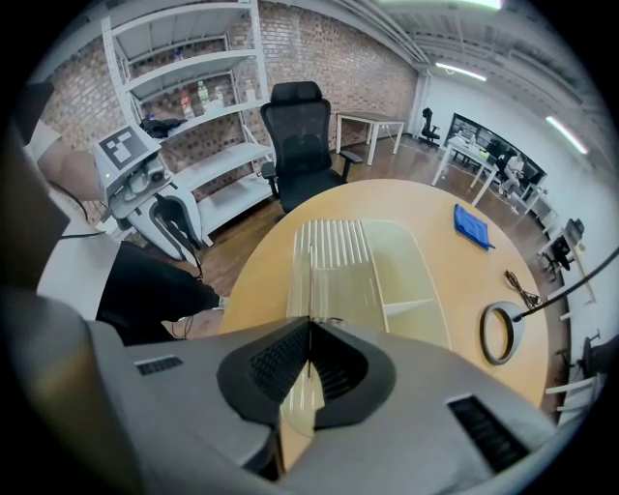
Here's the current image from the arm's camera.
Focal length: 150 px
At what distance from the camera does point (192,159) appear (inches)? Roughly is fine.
44

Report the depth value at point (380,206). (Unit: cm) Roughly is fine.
37

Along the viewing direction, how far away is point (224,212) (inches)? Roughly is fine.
49

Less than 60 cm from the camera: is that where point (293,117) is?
Nope.

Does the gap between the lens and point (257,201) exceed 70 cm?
Yep.

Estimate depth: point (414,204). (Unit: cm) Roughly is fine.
37

